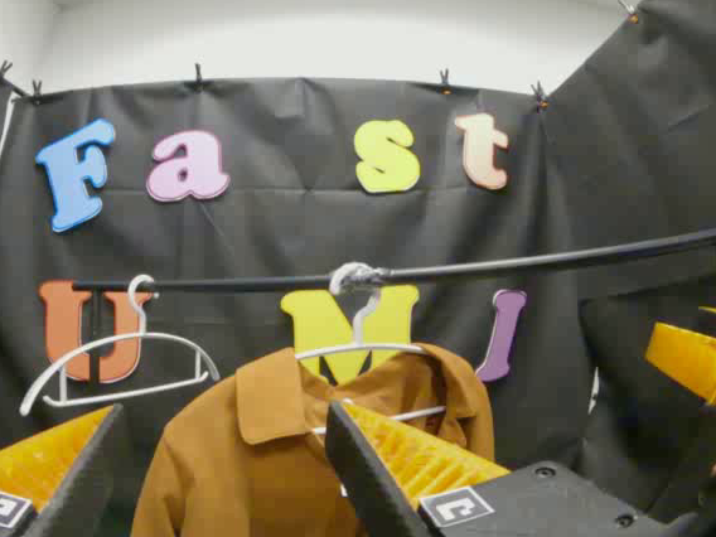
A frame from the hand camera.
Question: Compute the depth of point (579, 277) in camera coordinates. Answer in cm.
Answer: 102.4 cm

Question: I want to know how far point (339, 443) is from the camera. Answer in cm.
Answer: 13.3 cm

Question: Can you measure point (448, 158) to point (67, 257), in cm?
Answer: 110.7 cm

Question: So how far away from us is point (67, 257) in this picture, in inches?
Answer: 34.1 in

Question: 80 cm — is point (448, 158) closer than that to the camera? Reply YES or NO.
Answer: NO

